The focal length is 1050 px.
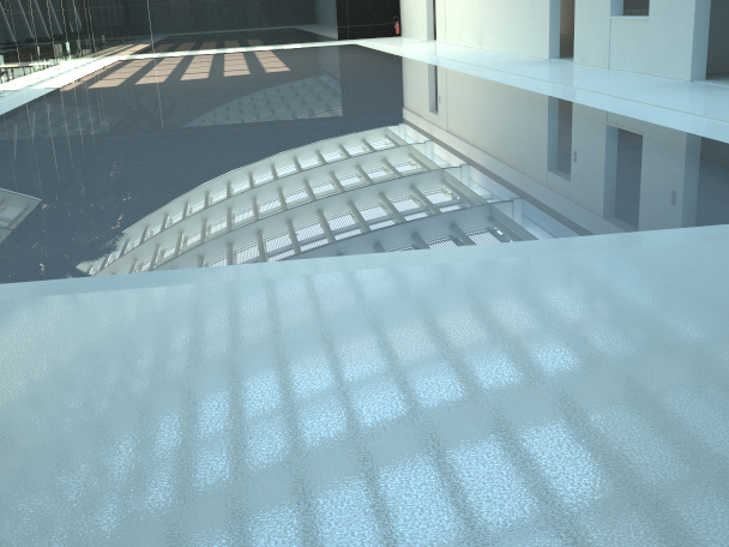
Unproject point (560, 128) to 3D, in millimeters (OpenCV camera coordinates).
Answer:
(2187, -1577, 12126)

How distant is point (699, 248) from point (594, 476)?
317 cm

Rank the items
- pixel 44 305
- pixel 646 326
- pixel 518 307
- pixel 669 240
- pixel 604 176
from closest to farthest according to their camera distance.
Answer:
pixel 646 326, pixel 518 307, pixel 44 305, pixel 669 240, pixel 604 176

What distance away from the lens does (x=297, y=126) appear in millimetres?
13983

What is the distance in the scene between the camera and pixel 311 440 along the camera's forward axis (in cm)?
361

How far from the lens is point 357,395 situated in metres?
4.03

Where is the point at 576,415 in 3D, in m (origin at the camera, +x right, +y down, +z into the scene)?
(0.75, 0.51, 3.71)

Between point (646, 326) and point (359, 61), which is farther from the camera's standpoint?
point (359, 61)

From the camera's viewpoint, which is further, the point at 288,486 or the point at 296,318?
the point at 296,318

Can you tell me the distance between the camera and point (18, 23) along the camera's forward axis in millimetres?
26553

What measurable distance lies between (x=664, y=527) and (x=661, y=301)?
7.66 ft

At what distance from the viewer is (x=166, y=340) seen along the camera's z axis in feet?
16.0

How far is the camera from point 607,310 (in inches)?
196

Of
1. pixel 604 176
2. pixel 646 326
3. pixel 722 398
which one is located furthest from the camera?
pixel 604 176

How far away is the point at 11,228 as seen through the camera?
813 cm

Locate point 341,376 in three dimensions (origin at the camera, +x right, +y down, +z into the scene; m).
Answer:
(-0.10, 0.42, 4.26)

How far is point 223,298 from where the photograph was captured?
5.57 m

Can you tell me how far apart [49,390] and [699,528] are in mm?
2659

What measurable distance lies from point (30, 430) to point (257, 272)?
2.50 meters

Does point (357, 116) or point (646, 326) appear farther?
point (357, 116)

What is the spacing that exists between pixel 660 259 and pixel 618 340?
148cm

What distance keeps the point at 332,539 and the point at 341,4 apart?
41665mm

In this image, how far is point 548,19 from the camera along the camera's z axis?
2348cm
